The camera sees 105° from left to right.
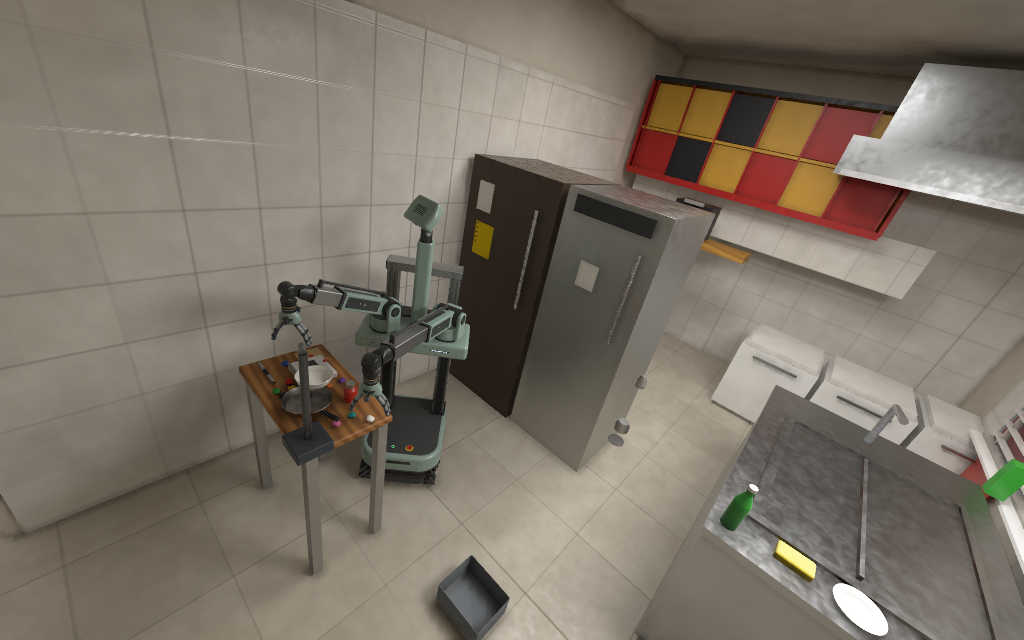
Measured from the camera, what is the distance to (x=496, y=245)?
2792 mm

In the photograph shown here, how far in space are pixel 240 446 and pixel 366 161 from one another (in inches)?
75.68

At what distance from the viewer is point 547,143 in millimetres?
3298

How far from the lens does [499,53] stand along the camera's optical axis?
257.6cm

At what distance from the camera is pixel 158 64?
1484mm

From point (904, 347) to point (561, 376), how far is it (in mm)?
3502

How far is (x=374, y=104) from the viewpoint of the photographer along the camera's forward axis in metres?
2.13

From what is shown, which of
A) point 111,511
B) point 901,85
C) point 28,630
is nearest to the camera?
point 28,630

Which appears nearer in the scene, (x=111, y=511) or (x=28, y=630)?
(x=28, y=630)

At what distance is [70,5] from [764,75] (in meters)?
4.95

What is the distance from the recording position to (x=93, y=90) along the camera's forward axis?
1398 mm

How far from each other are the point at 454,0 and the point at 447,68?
0.33 metres

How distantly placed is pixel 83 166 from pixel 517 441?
2.68m

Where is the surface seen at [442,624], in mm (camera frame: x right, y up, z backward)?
(-328, -1438, -1857)

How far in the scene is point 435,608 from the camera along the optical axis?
1.91 metres

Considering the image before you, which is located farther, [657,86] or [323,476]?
[657,86]

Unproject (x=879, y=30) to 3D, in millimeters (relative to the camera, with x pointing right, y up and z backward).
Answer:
(2328, 1834, -2491)

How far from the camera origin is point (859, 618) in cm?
133.4

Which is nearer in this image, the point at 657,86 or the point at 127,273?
the point at 127,273

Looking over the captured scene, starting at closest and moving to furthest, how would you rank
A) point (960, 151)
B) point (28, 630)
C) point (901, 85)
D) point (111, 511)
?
point (28, 630) < point (111, 511) < point (960, 151) < point (901, 85)

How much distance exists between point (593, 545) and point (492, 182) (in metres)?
2.39

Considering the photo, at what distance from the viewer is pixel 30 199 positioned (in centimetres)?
140.4

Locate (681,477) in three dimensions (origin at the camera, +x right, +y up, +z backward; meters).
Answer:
(1.287, -1.196, -2.986)
